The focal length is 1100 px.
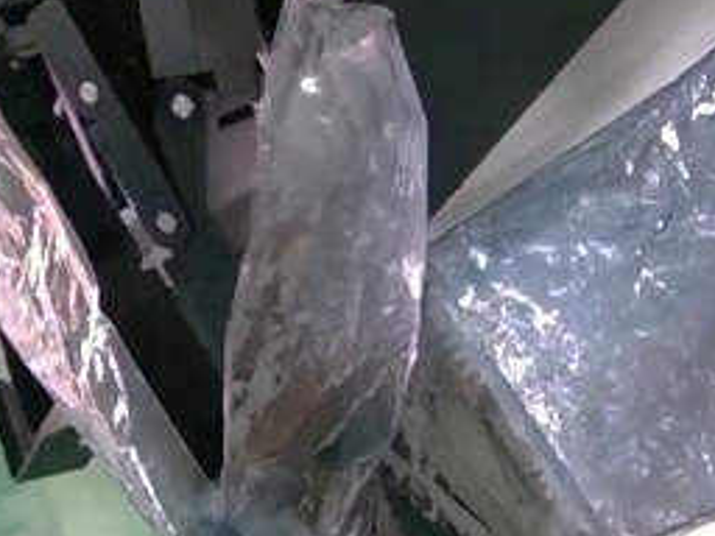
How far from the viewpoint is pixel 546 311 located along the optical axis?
48.8 cm

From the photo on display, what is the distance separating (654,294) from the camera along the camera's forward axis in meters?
0.449

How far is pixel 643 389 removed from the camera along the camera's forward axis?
17.98 inches

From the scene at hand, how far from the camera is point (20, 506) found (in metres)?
3.275

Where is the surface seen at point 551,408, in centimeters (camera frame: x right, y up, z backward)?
(8.3, -6.1, -49.0)

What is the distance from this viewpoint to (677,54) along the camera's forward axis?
43.8cm

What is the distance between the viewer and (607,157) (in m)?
0.459

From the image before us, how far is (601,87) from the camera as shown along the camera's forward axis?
0.466 metres

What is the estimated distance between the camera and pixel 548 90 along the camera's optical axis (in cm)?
48.8

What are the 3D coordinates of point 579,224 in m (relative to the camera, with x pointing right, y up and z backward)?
(0.092, 0.019, -0.473)

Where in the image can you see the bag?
[325, 258]
